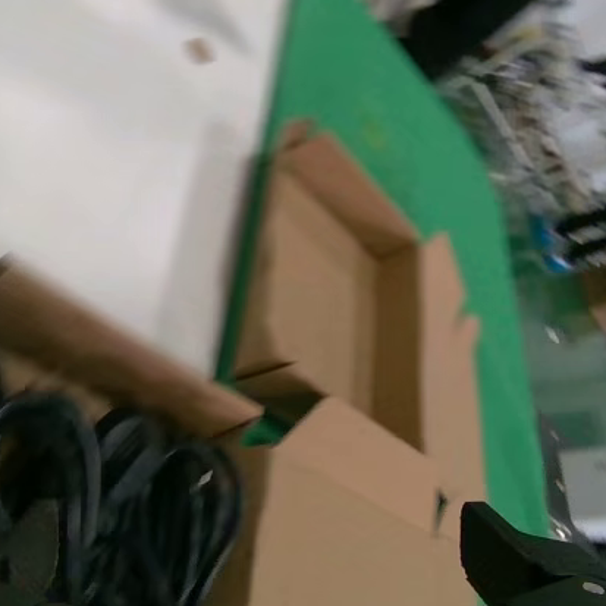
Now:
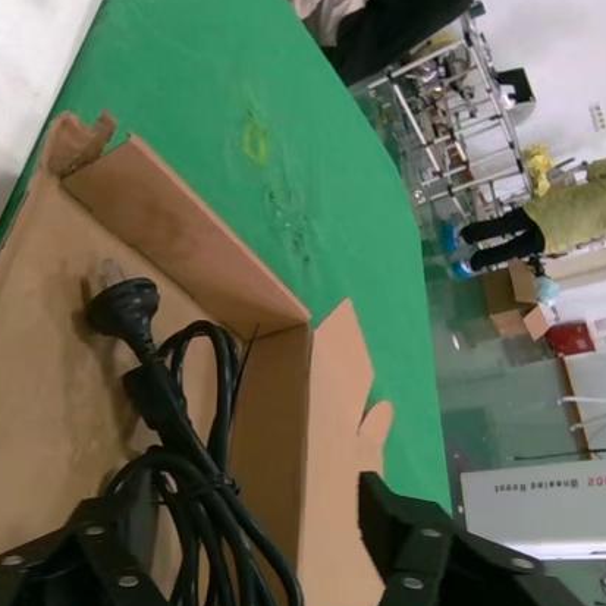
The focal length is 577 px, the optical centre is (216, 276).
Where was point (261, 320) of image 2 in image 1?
[389, 243]
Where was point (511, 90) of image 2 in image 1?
out of view
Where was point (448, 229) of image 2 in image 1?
[541, 224]
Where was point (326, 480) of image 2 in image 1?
[434, 341]
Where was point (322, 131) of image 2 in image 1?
[418, 126]
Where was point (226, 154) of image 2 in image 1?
[356, 144]
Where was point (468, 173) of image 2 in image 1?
[562, 167]
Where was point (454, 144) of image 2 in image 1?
[546, 139]
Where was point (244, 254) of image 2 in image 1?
[380, 197]
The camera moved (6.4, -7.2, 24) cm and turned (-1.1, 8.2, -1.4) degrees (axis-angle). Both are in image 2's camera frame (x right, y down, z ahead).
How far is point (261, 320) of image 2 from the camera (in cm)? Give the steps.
Same point in image 1: (389, 243)
Lens distortion: small
Corrected for the turn = (389, 243) rotated by (1.1, -8.2, 1.4) degrees = (303, 236)
Parallax in y = 236 - 320 = -84 px
Pixels from centre = 236 - 276 = -40 px
Depth = (focal length * move down - pixels from centre * move ahead) / parallax = (577 * (-7.2) - (-40) * 24) / (-84) = (-4154.4 - (-960)) / (-84) = -3194.4 / (-84) = 38.0 cm
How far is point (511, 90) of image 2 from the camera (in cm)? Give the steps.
Same point in image 1: out of view, so can't triangulate
Estimated depth ~ 399.9 cm
